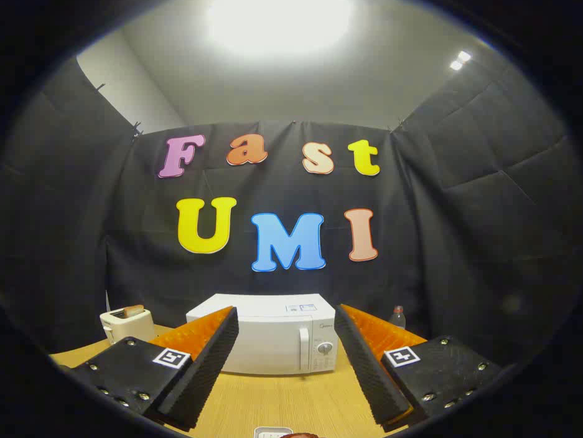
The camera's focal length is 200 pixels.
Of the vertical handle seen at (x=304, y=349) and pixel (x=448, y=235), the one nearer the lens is the vertical handle seen at (x=304, y=349).
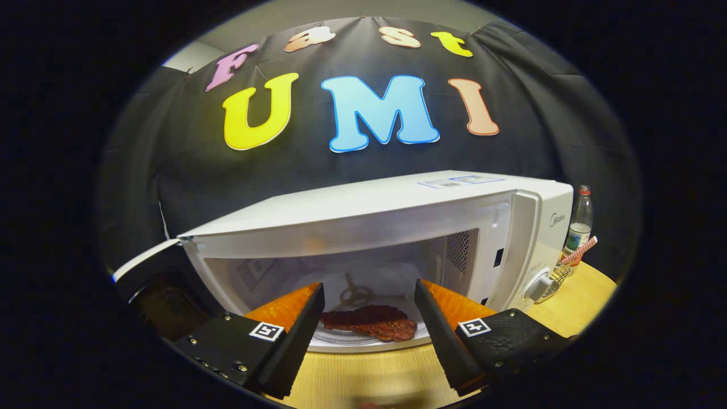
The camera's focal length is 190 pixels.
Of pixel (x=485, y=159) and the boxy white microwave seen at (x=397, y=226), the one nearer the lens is the boxy white microwave seen at (x=397, y=226).
